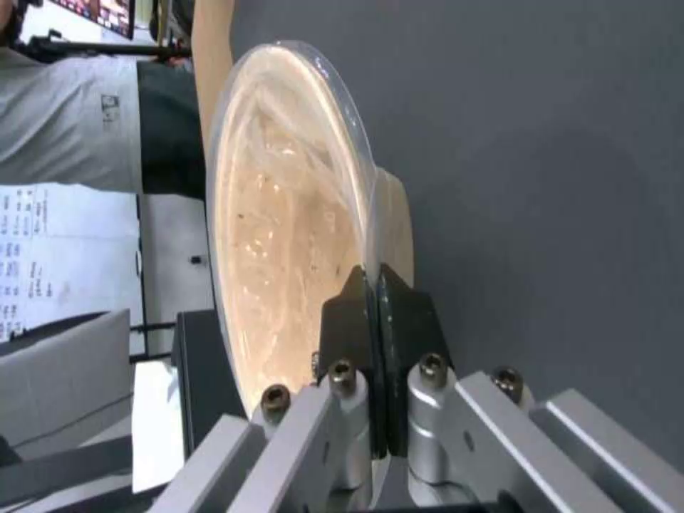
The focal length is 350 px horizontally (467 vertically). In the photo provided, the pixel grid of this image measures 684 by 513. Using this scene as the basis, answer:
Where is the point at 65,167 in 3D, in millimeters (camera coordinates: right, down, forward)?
(-804, -195, 993)

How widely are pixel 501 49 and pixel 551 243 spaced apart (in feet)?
0.303

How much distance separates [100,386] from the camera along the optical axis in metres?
1.305

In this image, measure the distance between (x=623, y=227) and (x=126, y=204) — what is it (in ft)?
9.127

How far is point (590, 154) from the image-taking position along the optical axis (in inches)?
6.87

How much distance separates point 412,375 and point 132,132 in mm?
1206

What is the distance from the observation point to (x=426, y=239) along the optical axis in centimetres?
27.5

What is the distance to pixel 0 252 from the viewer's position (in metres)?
1.919

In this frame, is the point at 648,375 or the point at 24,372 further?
the point at 24,372

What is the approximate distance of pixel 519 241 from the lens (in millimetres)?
210

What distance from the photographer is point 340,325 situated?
11.5 centimetres

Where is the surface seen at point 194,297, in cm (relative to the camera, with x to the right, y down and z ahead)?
(-108.9, 21.9, 254.2)

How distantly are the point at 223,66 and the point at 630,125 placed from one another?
26.17 inches

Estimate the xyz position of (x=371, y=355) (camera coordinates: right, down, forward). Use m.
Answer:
(0.008, 0.022, 0.103)

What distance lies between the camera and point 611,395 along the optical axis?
0.175 meters

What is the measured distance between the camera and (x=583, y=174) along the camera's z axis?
17.7 cm

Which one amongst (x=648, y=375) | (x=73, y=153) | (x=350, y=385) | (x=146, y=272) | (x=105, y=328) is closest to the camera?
(x=350, y=385)

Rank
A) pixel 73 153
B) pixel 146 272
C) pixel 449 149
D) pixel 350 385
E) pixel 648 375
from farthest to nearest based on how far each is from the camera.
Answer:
pixel 146 272
pixel 73 153
pixel 449 149
pixel 648 375
pixel 350 385

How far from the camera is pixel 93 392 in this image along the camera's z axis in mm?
1294

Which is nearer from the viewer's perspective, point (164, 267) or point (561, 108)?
point (561, 108)

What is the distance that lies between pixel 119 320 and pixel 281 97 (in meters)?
1.402

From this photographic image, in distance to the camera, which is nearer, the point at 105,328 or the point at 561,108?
the point at 561,108

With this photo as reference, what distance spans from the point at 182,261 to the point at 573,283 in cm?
274.8
